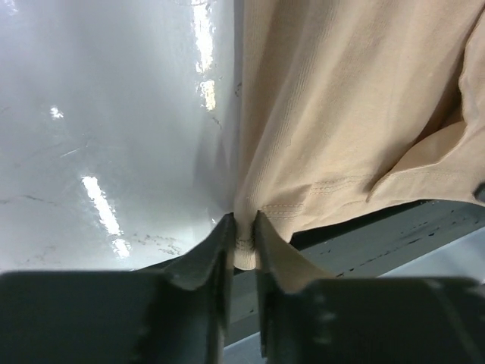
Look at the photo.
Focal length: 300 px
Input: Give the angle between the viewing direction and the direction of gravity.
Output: 48°
